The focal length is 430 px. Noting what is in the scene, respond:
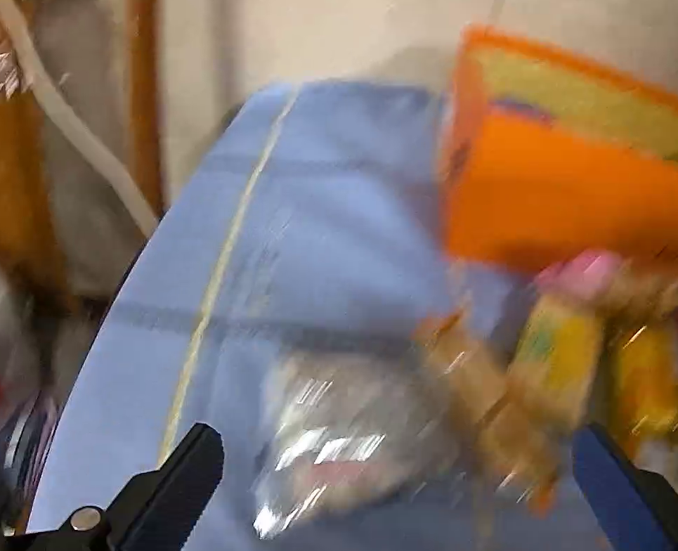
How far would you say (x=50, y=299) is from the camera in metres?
0.506

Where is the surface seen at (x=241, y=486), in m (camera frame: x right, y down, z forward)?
(-0.050, 0.101, 0.189)

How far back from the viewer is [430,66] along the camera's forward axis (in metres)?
0.442

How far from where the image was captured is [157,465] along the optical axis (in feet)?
0.633

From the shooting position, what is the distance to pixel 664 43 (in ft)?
1.109

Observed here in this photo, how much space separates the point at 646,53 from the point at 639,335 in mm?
367

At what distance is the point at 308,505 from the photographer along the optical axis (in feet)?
0.604

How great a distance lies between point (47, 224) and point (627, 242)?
0.586m

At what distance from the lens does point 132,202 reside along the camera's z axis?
383 millimetres

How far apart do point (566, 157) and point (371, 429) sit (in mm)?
178

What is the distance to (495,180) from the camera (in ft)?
0.771

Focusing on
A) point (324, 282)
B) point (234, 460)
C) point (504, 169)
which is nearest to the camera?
point (234, 460)

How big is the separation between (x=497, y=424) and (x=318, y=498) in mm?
91

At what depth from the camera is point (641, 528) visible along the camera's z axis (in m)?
0.058

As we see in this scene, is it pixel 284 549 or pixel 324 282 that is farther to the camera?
pixel 324 282

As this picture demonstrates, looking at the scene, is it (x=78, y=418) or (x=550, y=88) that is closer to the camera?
(x=78, y=418)

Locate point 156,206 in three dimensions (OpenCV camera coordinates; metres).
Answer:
(-0.180, -0.069, 0.395)

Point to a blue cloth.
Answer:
(334, 240)
